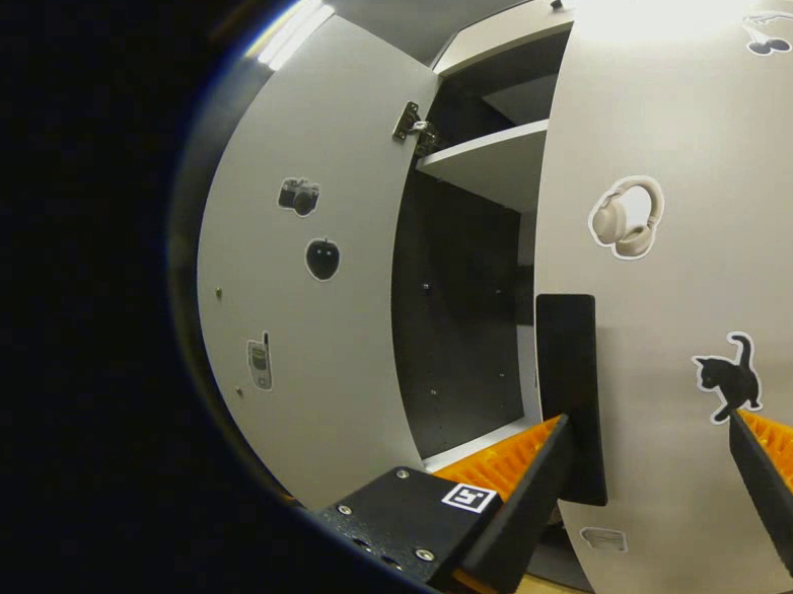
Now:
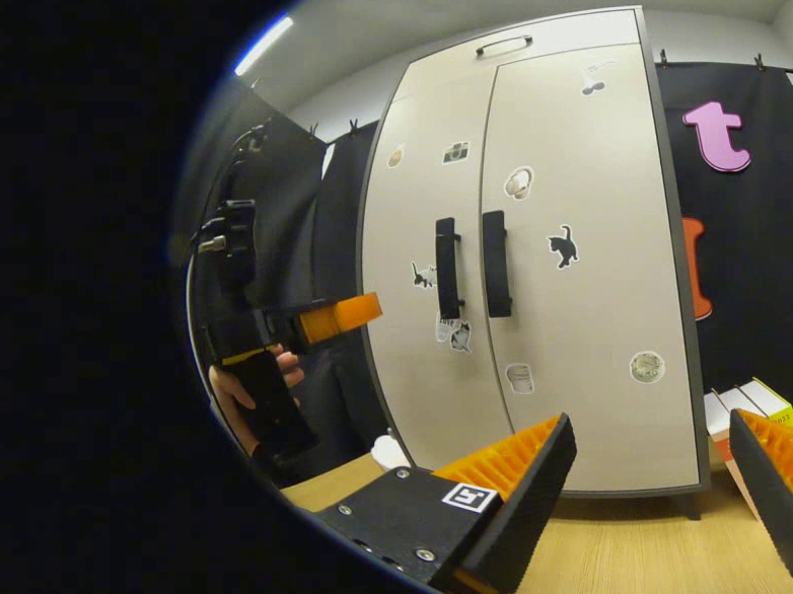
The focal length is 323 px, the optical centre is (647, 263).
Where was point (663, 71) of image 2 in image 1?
out of view
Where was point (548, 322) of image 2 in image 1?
[676, 506]
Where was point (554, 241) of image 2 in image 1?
[714, 371]
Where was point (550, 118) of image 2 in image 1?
[696, 88]
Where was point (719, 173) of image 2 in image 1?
out of view
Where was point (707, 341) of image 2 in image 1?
out of view
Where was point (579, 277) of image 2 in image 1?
hidden
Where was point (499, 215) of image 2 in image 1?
[587, 306]
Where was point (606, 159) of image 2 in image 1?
out of view
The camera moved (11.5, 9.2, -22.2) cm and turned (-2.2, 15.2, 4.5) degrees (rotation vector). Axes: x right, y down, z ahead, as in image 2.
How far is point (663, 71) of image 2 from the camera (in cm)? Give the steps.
In image 1: out of view, so can't triangulate
Depth by eye: about 96.8 cm
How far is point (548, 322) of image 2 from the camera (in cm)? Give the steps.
In image 1: (676, 506)
Lens distortion: too large to triangulate
Depth by eye: about 38.5 cm
